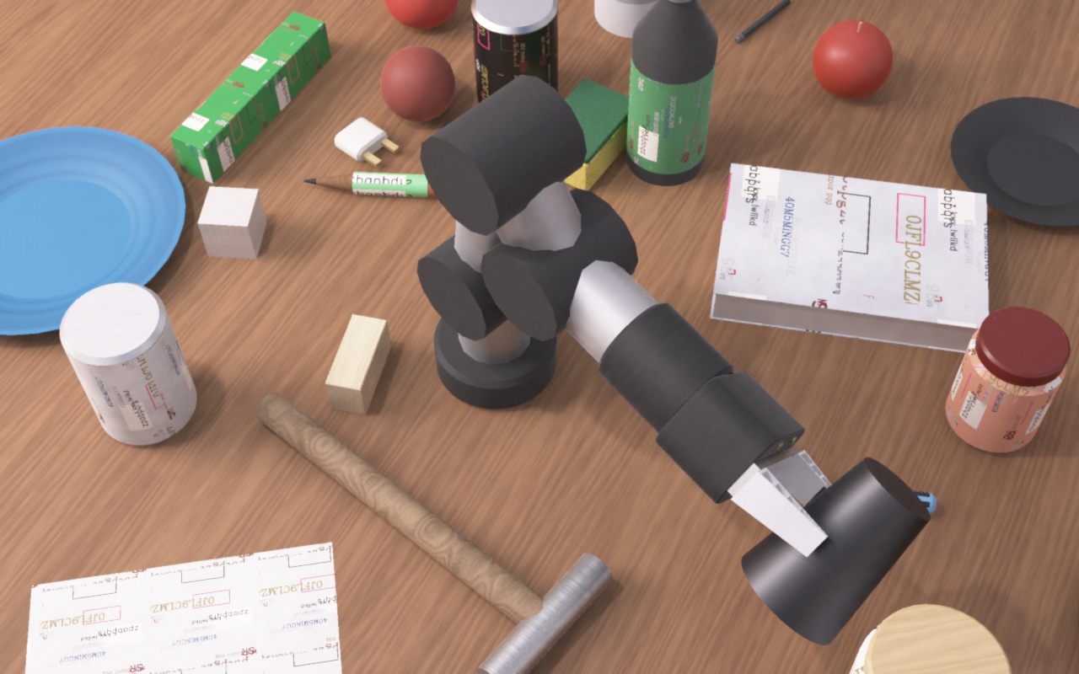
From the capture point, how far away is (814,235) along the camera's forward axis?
1.092 metres

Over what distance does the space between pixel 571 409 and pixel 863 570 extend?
295mm

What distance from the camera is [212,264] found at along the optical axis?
112.5 cm

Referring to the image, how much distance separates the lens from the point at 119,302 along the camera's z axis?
96.0cm

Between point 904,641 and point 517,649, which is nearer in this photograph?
point 904,641

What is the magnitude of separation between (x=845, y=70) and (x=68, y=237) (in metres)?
0.684

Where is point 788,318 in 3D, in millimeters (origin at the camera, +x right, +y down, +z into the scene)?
(196, -15, 1067)

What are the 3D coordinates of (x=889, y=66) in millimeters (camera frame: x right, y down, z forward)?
(311, -240, 1200)

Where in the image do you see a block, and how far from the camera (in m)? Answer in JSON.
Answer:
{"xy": [358, 364], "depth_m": 1.018}

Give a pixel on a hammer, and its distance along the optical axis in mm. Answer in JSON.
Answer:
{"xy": [449, 545], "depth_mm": 935}

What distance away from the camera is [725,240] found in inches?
42.91

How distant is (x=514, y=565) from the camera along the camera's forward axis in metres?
0.953

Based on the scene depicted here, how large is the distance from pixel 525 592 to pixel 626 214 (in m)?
0.375

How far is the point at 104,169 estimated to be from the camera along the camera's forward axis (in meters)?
1.180

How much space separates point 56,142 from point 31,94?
93mm

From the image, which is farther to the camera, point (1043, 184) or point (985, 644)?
point (1043, 184)

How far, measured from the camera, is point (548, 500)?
98.4 centimetres

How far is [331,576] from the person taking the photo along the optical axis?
94.9cm

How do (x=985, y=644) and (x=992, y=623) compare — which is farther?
(x=992, y=623)
